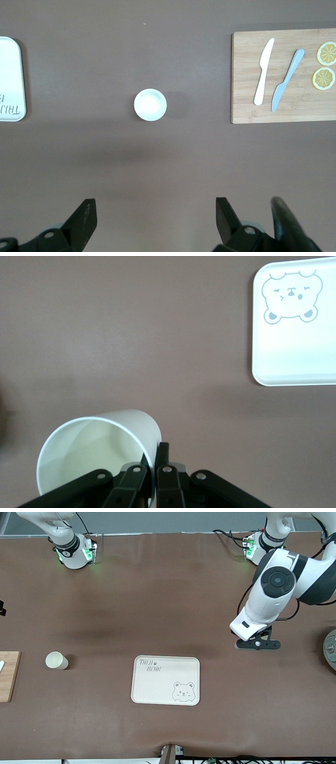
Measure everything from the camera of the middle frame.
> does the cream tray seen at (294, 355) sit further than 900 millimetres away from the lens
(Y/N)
N
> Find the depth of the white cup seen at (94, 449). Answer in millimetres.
190
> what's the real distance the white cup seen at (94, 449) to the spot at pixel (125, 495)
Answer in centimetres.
11.5
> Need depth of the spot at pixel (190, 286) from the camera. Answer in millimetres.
390
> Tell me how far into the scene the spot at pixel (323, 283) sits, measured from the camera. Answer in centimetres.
35.9
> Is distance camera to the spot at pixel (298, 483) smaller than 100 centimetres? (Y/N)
Y
